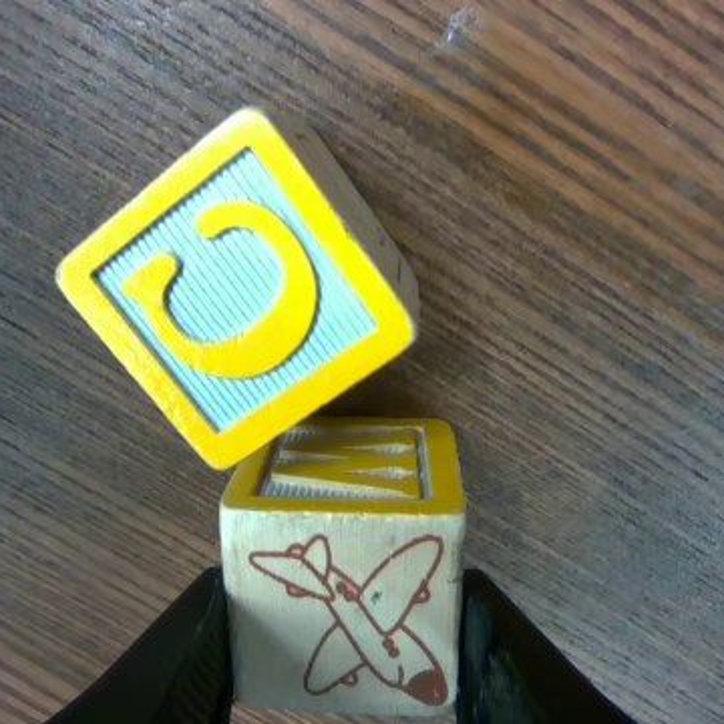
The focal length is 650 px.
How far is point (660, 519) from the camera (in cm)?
10.5
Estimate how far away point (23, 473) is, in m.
0.114
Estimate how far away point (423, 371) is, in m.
0.101
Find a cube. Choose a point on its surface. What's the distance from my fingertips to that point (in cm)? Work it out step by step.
Where the fingertips would meet: at (344, 599), depth ≈ 9.5 cm
Cube: at (340, 521), depth ≈ 7.7 cm
Forward = object depth - fingertip depth = 7.7 - 9.5 = -1.8 cm
Right of the fingertips ≈ 0.0 cm
Down from the fingertips ≈ -1.6 cm
Straight-line distance = sqrt(forward^2 + right^2 + down^2) = sqrt((-1.8)^2 + 0.0^2 + (-1.6)^2) = 2.4 cm
